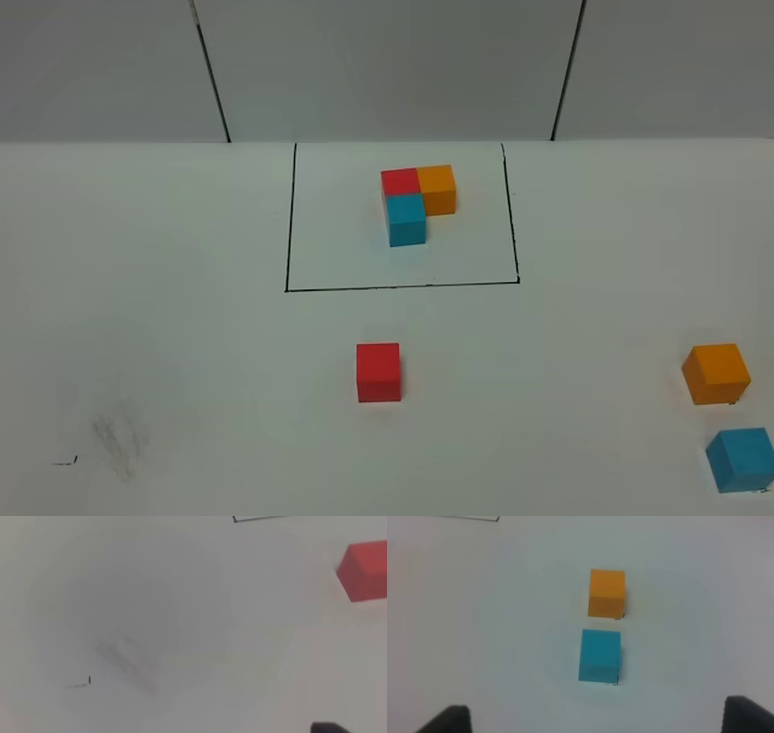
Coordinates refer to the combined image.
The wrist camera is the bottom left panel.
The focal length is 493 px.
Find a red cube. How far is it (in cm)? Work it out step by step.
Position in the image: (368, 570)
Endpoints: (365, 543), (372, 599)
Size in pixels = √((372 - 365)² + (599 - 543)²) = 56 px
Actual size ≈ 5.1 cm
Distance from the camera = focal length · actual size / size in pixels = 493 · 5.1 / 56 = 44.9 cm
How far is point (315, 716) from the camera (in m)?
0.379
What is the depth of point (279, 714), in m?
0.382
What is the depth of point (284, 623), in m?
0.438
